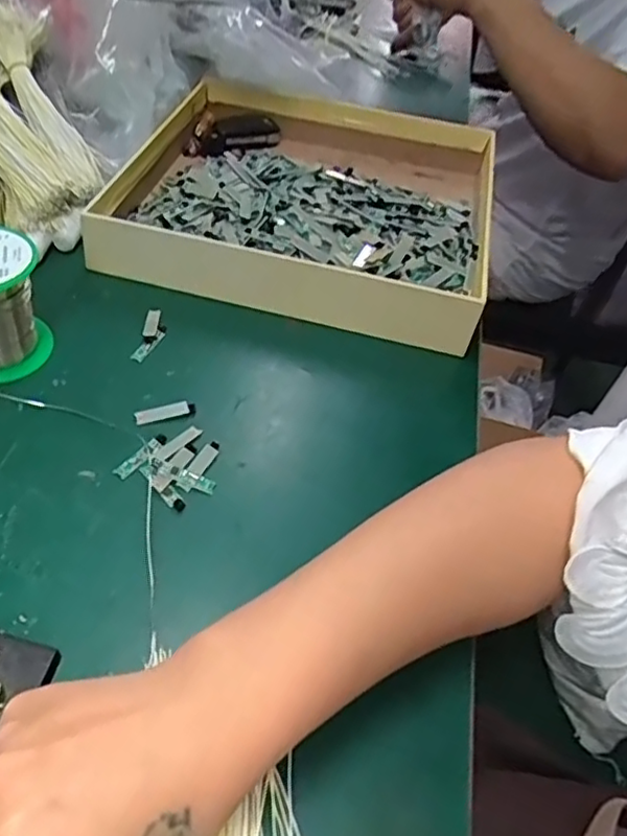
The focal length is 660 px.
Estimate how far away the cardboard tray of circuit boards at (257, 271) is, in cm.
56.0
